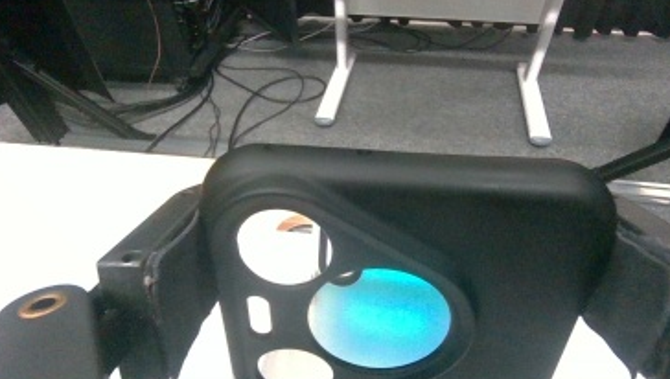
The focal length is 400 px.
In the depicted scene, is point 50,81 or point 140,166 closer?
point 140,166

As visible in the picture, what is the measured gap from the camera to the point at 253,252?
0.312m

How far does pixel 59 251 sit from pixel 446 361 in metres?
0.338

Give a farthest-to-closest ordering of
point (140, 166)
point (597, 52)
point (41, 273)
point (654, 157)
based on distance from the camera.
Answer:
point (597, 52), point (654, 157), point (140, 166), point (41, 273)

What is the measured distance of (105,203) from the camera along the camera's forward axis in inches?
15.15

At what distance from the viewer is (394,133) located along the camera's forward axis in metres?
1.420

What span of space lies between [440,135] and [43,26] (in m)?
1.298

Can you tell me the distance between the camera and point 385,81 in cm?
163.6

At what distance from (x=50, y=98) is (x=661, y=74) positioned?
92.40 inches

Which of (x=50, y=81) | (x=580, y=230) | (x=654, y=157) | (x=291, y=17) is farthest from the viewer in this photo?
(x=291, y=17)

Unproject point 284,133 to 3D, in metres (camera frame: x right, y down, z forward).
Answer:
(-0.180, -0.203, 1.445)

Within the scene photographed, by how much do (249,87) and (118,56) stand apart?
18.79 inches

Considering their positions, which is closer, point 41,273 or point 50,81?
point 41,273

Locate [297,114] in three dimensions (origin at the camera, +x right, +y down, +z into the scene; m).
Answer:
(-0.141, -0.282, 1.513)

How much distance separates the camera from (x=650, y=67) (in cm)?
164.2

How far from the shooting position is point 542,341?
82 millimetres

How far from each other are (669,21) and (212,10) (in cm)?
201.6

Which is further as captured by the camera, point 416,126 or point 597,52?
point 597,52

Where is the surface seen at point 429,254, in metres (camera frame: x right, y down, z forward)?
(0.018, 0.012, 0.074)

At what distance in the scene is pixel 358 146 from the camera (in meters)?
1.379

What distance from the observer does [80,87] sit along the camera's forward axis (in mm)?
1367

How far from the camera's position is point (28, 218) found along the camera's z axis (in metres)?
0.349

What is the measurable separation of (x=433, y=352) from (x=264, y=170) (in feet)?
0.172
